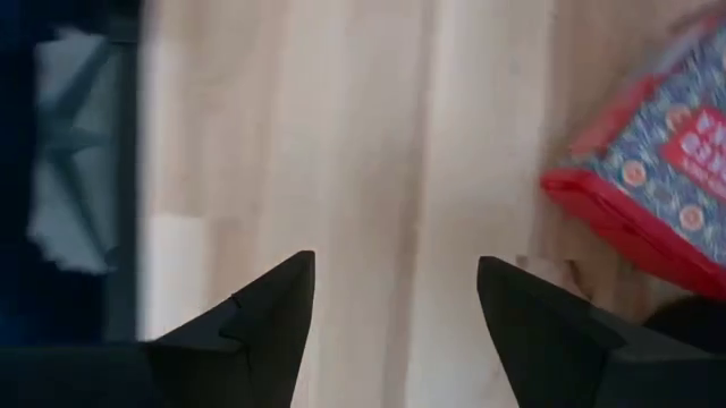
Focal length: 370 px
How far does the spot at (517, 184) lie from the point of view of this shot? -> Around 16.7 centimetres.
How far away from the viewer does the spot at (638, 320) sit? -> Roughly 16.5 centimetres from the viewpoint.
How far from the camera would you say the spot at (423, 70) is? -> Around 16.9 centimetres.
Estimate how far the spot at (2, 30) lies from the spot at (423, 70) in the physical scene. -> My estimate is 22.4 centimetres.
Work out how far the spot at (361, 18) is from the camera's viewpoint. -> Maybe 17.1 centimetres.
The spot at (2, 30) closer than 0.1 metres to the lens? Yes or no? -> No
